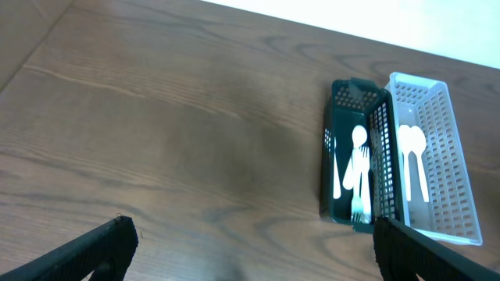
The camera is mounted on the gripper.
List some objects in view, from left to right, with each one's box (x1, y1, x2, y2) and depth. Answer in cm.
1. dark green plastic basket: [320, 78, 405, 233]; 56.5 cm
2. white plastic spoon: [333, 137, 341, 199]; 50.4 cm
3. white plastic spoon: [342, 125, 367, 190]; 56.2 cm
4. white plastic fork: [351, 148, 363, 222]; 49.2 cm
5. white plastic fork: [359, 146, 371, 224]; 53.3 cm
6. white plastic basket: [386, 73, 483, 245]; 46.5 cm
7. white plastic spoon: [398, 125, 412, 201]; 55.8 cm
8. white plastic spoon: [411, 126, 429, 202]; 56.2 cm

